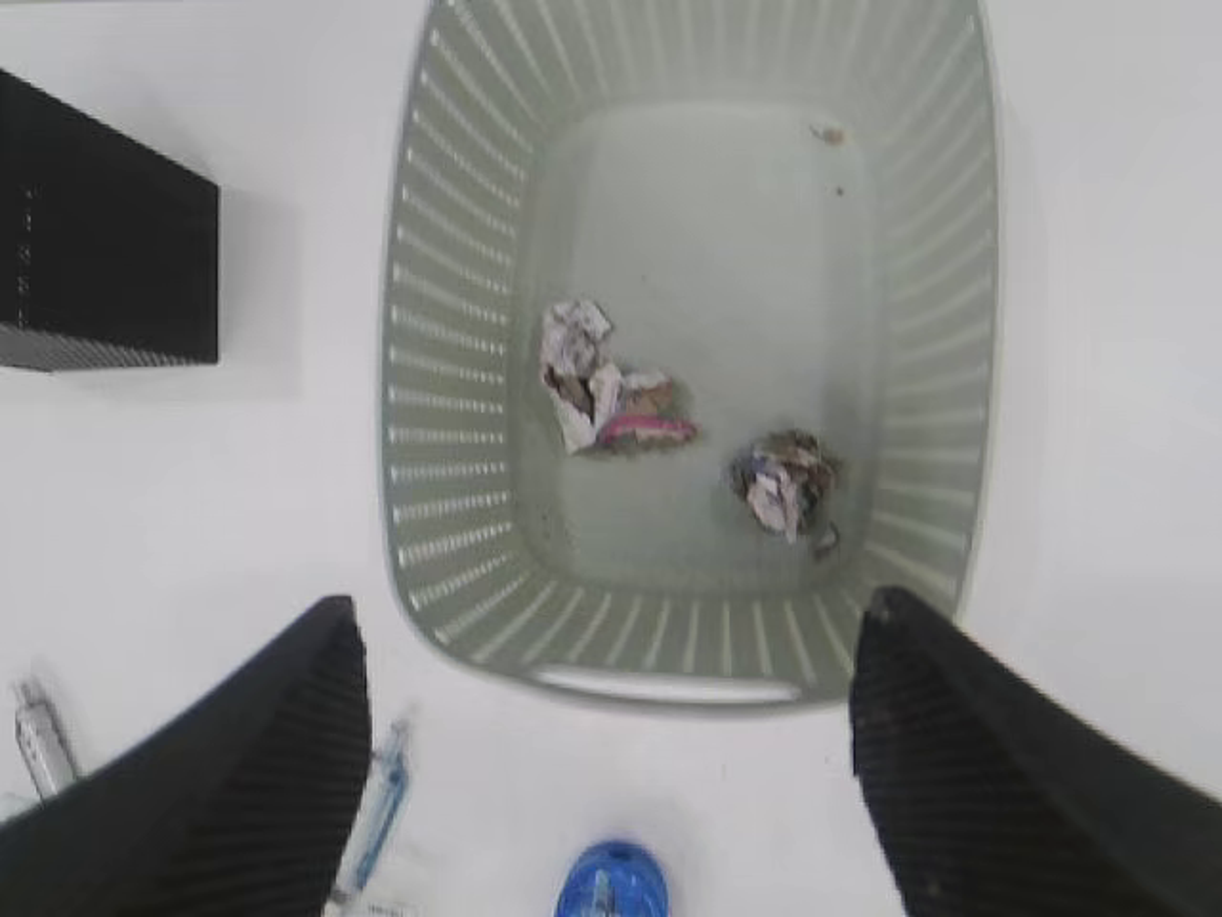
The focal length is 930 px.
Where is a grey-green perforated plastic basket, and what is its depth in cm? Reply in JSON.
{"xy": [760, 176], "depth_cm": 32.7}
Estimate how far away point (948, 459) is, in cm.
25.7
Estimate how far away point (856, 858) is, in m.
0.314
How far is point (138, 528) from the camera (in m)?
0.354
